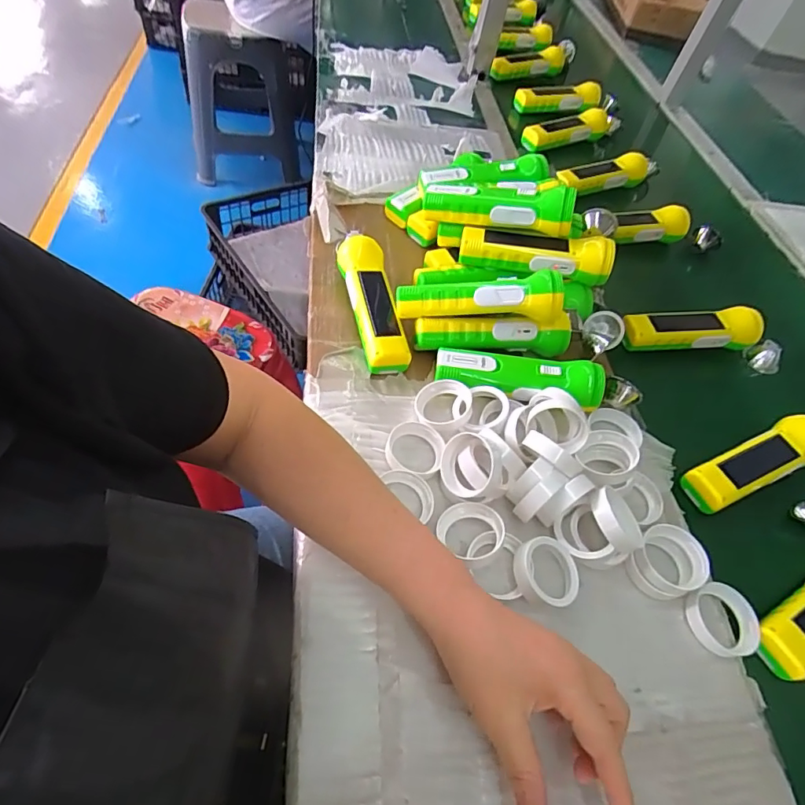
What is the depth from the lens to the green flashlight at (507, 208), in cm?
52.4
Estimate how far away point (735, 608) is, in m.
0.377
